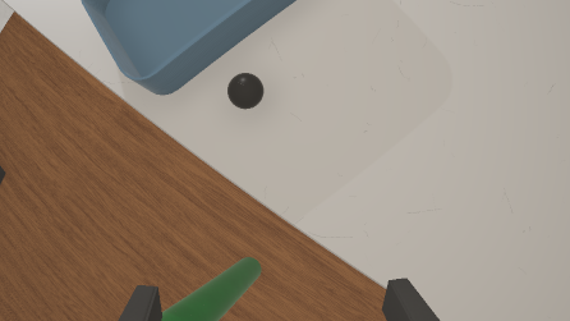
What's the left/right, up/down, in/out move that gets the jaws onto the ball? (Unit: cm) left: 0.6, up: 1.9, forward: 29.8
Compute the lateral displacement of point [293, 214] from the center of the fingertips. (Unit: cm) right: 4.4
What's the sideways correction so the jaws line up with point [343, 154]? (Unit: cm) right: 9.8
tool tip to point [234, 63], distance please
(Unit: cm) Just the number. 35.9
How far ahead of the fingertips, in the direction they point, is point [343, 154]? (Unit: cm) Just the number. 28.6
